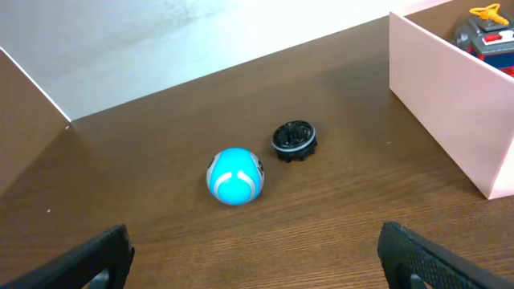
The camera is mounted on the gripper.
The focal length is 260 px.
Sideways adjustment for the blue ball? [cm] Answer in JSON. Use signs: + is left.
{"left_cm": 2.0}
how far do the fingers have to go forward to get to the blue ball
[cm] Answer in JSON.
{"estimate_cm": 14.4}
